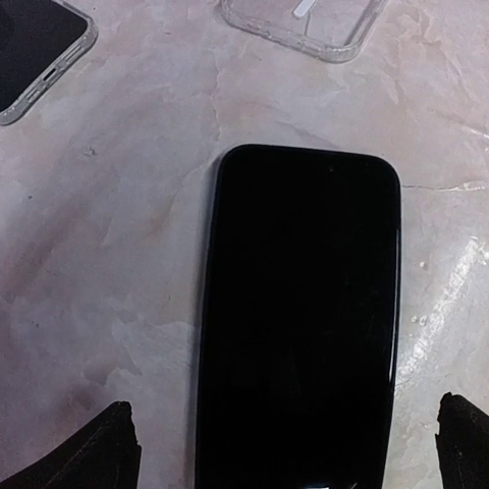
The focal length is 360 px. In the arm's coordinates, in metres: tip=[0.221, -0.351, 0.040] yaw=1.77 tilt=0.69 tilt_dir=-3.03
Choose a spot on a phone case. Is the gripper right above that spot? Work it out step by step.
Phone case: at (3, 117)
Spot straight below the gripper: (281, 404)
Offset right in the picture ~ -0.138 m
Offset up in the picture ~ 0.124 m
Picture right, in the arm's axes = (cos(yaw), sin(yaw)) = (cos(1.77), sin(1.77)) = (-0.198, 0.980)
Picture up, in the arm's axes = (-sin(yaw), cos(yaw)) = (-0.980, -0.198)
Move = offset right * picture right + offset up * picture up = -0.138 * (-0.198, 0.980) + 0.124 * (-0.980, -0.198) = (-0.094, -0.160) m
Target = tip + move = (0.221, -0.351) + (-0.094, -0.160) = (0.127, -0.511) m
Distance to move = sqrt((-0.094)**2 + (-0.160)**2) = 0.186 m
Lined up (within 0.02 m)? 0.186 >= 0.02, so no
